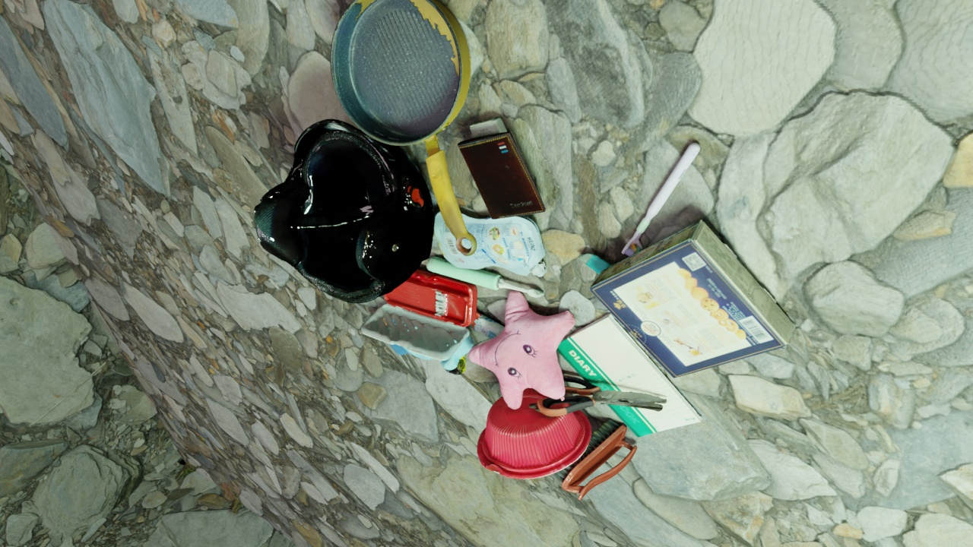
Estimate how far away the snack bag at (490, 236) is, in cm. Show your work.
Opposite edges: (433, 241), (544, 247)
True size ~ 16.8 cm
Size in pixels = sqrt((544 - 433)**2 + (247 - 241)**2) = 111 px
Focal length ~ 700 px
Depth = focal length * true size / size in pixels = 700 * 16.8 / 111 = 105.9 cm
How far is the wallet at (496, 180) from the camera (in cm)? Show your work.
Opposite edges: (482, 136), (519, 215)
True size ~ 11.9 cm
Size in pixels = sqrt((519 - 482)**2 + (215 - 136)**2) = 87 px
Depth = focal length * true size / size in pixels = 700 * 11.9 / 87 = 95.7 cm
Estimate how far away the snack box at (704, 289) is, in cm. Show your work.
Opposite edges: (590, 287), (793, 330)
True size ~ 26.2 cm
Size in pixels = sqrt((793 - 590)**2 + (330 - 287)**2) = 208 px
Depth = focal length * true size / size in pixels = 700 * 26.2 / 208 = 88.2 cm
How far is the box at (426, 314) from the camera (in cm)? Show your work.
Opposite edges: (384, 295), (468, 331)
True size ~ 15.9 cm
Size in pixels = sqrt((468 - 384)**2 + (331 - 295)**2) = 91 px
Depth = focal length * true size / size in pixels = 700 * 15.9 / 91 = 122.3 cm
